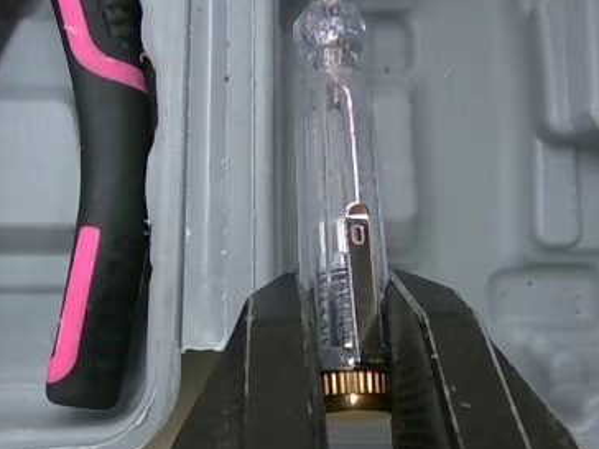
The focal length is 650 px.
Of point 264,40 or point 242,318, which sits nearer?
point 242,318

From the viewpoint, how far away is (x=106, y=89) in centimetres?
11.9

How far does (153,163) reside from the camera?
11.8 centimetres

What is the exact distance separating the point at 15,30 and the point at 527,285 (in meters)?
0.112

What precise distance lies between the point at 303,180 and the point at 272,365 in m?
0.047

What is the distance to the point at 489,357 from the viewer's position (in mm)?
71

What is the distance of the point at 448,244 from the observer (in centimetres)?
12.0

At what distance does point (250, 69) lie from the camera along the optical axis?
119 millimetres

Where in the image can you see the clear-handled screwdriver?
[339, 180]

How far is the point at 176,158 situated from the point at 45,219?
0.031 m

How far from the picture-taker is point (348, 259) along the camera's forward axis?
0.102 metres

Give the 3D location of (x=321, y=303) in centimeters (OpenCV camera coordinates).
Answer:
(0.4, 1.2, 9.9)

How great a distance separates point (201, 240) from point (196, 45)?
0.036 metres

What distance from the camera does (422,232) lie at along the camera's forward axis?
120 millimetres

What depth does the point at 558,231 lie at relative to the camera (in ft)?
0.394

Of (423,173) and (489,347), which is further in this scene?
(423,173)

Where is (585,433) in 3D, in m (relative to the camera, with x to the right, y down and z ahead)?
(0.049, 0.036, 0.108)

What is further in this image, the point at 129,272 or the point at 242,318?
the point at 129,272
